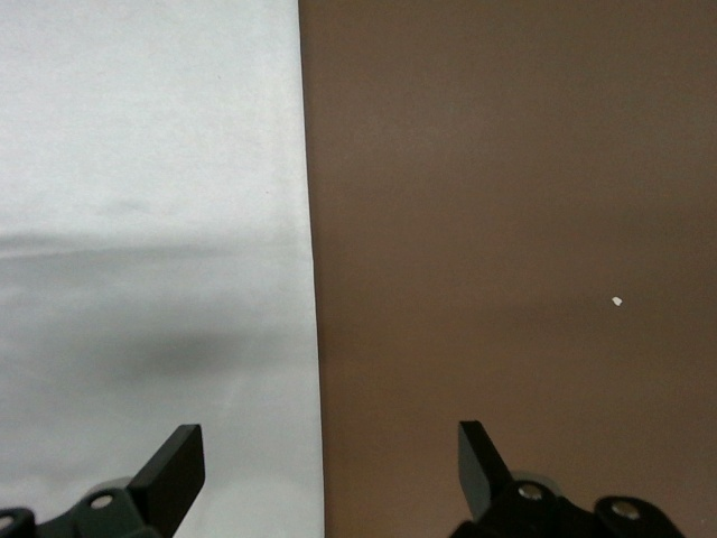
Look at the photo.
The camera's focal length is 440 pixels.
Question: So how far away from us is the brown table @ column 504, row 223 in this picture?
Answer: ~15.0 inches.

Question: How much distance lies between the brown table @ column 504, row 223 and pixel column 352, row 91, point to point?
Answer: ~6.8 inches.

Question: Pixel column 352, row 91 — depth?
Answer: ~13.6 inches.

Question: Can you estimate how far pixel column 6, row 312 is from pixel column 252, row 312?
Answer: ~7.6 inches.

Question: Give me the direct distance from pixel column 522, row 252 to pixel column 244, row 188.
Answer: ~9.7 inches.

Question: Depth estimate for pixel column 522, row 252, please.
Answer: ~15.3 inches.

Question: What distance separates pixel column 6, row 312 from the camera?
Answer: ~13.5 inches.

